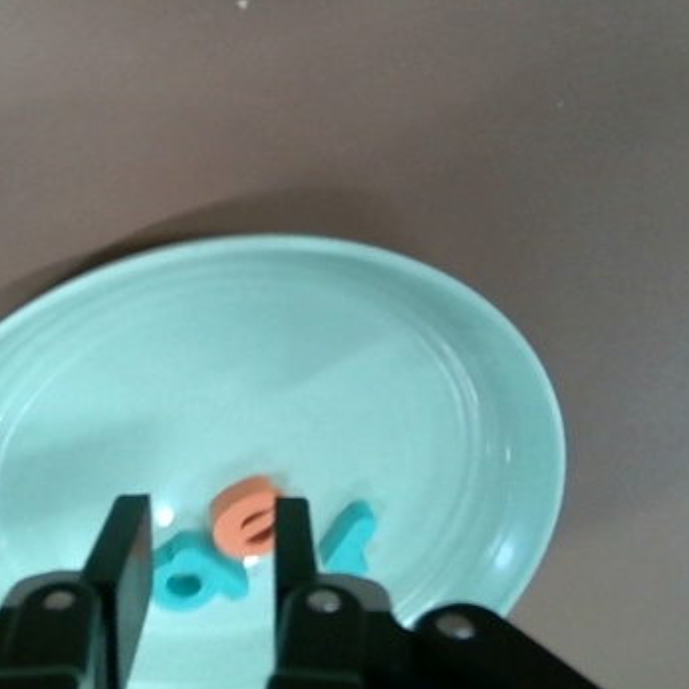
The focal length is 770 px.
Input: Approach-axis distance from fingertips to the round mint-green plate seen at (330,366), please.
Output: In the pointing direction, the distance still to close between the jaws and the round mint-green plate is 6.4 cm.
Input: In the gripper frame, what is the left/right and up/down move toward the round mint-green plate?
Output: You point straight at the round mint-green plate after moving 3.0 cm right and 2.3 cm up.
